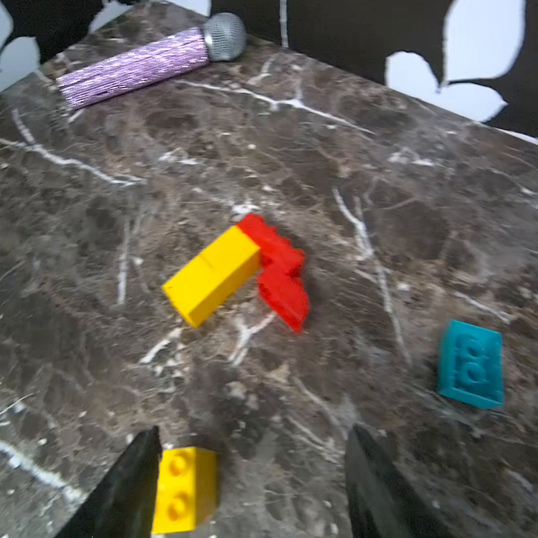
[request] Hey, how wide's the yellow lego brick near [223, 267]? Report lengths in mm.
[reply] About 41mm.
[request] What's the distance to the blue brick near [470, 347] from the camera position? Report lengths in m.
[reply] About 0.234m.
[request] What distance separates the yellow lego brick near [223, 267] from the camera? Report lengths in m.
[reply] About 0.264m.
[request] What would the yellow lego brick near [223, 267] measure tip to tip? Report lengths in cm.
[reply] About 7.9cm.
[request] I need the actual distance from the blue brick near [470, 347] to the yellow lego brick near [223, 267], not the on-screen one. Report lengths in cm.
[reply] About 18.8cm.
